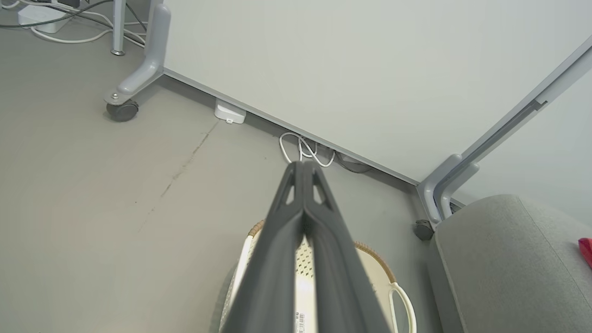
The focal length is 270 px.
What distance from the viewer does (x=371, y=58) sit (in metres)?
0.661

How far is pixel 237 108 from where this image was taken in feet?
2.716

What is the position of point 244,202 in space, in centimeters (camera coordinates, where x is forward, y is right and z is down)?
(65.5, -12.3, 8.7)

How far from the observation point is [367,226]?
78.1 cm

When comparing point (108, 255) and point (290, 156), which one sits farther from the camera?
point (290, 156)

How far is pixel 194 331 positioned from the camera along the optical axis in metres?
0.448

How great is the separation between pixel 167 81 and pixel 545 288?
103.7 centimetres

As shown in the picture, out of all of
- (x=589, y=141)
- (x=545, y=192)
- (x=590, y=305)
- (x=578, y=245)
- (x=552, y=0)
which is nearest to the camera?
(x=590, y=305)

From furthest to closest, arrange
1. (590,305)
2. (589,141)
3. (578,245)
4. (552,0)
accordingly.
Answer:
(589,141) → (552,0) → (578,245) → (590,305)

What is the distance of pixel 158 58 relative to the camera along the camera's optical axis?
0.719m

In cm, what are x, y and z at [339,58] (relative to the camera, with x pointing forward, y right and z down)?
(67.2, 11.3, -28.1)

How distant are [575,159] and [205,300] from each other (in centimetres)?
112.0

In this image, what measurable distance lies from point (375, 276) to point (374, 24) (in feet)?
1.837

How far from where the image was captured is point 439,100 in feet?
2.337

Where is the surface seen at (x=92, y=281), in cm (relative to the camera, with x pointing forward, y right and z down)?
(43.5, -32.3, 18.2)

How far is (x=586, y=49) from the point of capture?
0.573 metres

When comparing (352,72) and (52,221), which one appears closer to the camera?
(52,221)

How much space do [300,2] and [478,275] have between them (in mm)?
716

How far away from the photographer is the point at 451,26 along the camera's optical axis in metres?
0.585

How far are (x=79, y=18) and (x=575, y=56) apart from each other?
1.472m

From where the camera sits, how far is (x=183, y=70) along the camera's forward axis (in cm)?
74.9

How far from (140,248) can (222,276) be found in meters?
0.156

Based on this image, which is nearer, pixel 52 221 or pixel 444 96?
pixel 52 221
